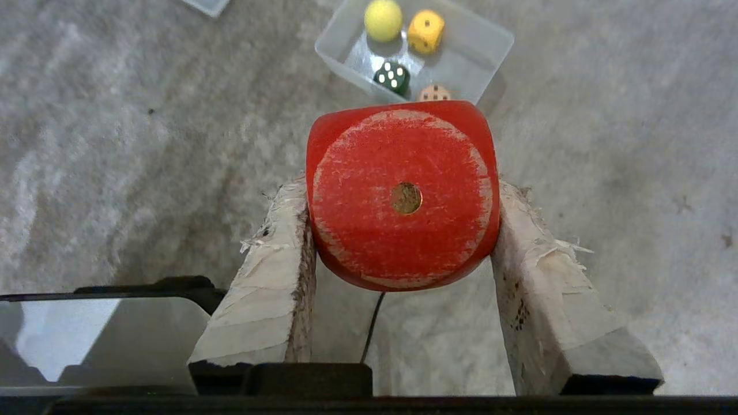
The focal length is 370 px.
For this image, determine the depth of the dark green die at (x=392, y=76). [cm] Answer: 59.3
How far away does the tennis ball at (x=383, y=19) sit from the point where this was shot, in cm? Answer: 60.2
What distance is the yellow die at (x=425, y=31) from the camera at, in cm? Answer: 59.6
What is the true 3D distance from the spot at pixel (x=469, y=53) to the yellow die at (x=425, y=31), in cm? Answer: 9.0
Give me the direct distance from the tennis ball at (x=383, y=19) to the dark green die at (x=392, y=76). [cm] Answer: 9.9
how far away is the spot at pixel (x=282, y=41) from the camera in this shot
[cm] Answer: 67.1
